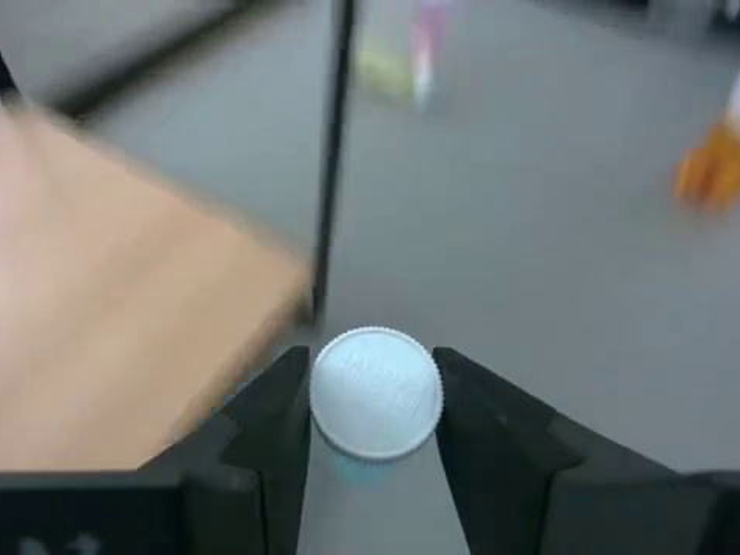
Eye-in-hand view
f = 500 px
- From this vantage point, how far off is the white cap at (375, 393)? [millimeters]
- 91 mm
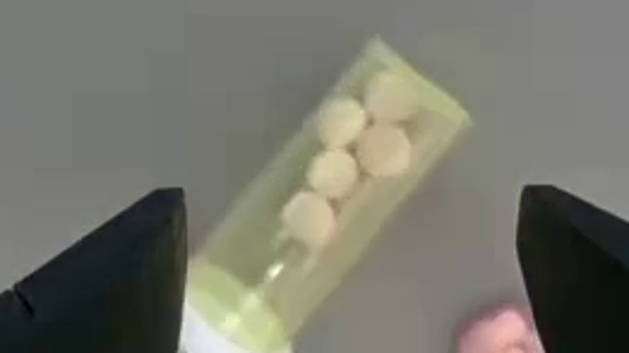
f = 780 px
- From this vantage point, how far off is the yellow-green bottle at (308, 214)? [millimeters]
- 146 mm
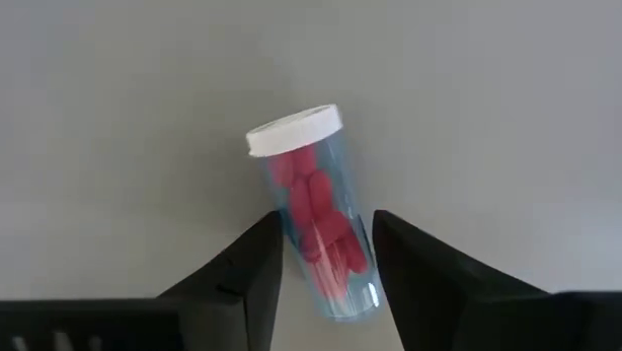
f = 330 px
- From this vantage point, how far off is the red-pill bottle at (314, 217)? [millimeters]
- 94 mm
